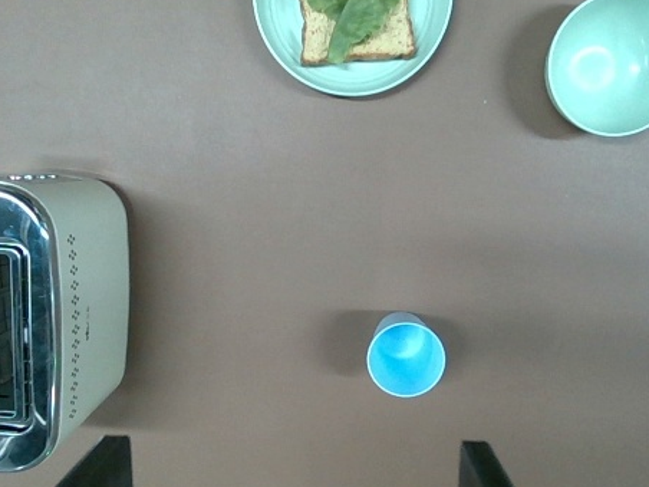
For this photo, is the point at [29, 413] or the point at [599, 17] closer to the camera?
point at [29, 413]
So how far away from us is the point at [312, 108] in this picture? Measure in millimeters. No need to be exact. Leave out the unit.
594
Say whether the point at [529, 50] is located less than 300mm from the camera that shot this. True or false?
False.
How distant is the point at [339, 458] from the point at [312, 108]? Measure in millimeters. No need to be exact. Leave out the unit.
403
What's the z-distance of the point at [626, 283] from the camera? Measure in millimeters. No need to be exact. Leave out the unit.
611
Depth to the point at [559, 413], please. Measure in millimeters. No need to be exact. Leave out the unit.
634
